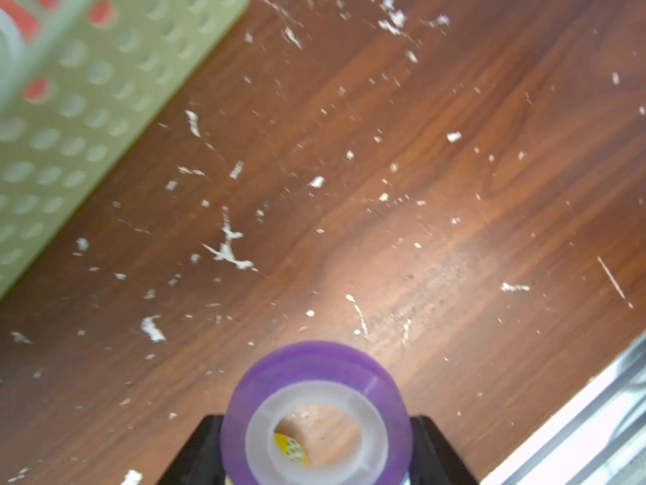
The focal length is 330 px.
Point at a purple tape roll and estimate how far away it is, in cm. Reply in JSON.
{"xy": [308, 369], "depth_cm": 8.3}
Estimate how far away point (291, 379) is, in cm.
8.2
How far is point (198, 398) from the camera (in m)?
0.181
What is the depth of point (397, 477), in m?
0.086
